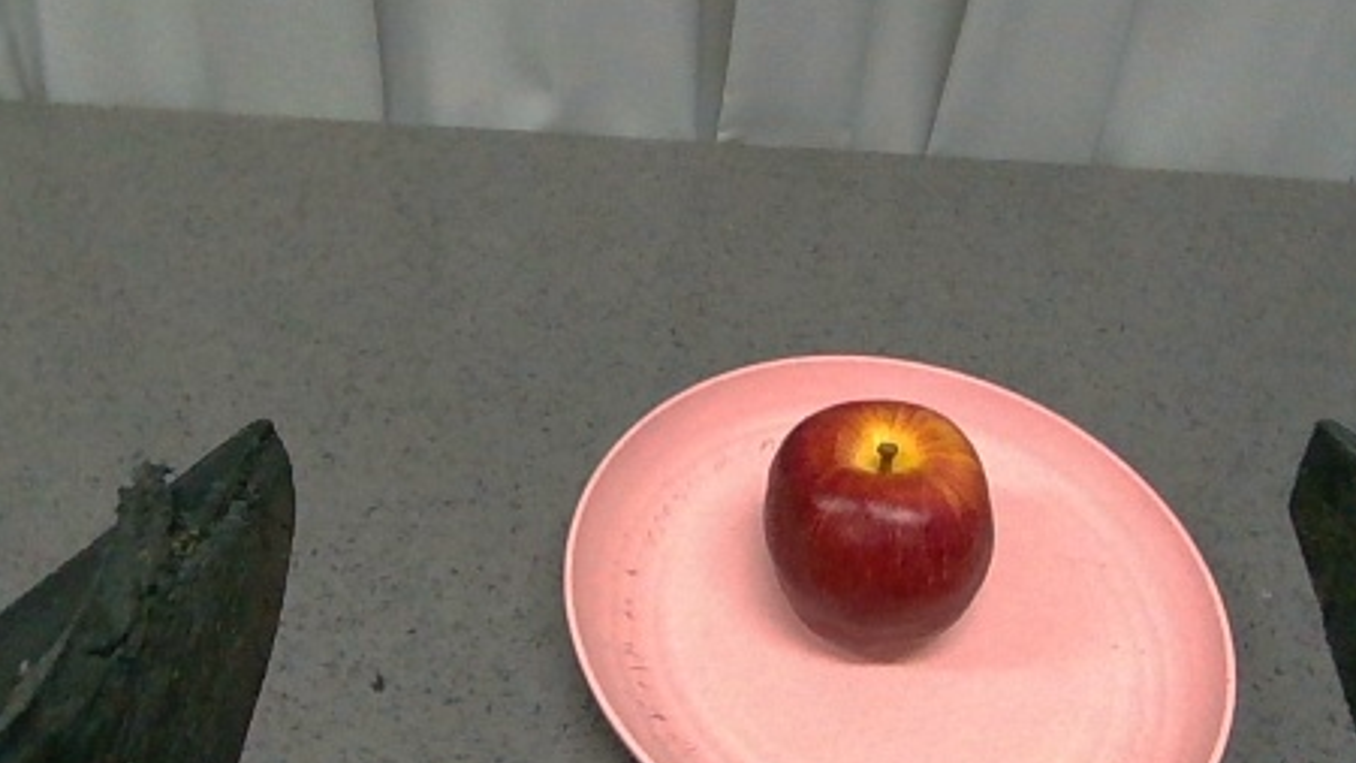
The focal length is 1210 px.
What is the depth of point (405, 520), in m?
0.46
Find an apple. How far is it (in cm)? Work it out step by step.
Pixel: (875, 481)
Endpoints: (878, 399), (878, 655)
Apparent span = 655 − 399 = 256 px
Actual span ≈ 8.4 cm
Distance = focal length × actual span ÷ apparent span = 1210 × 8.4 ÷ 256 = 39.7 cm
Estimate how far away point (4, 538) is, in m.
0.45
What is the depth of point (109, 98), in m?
0.73
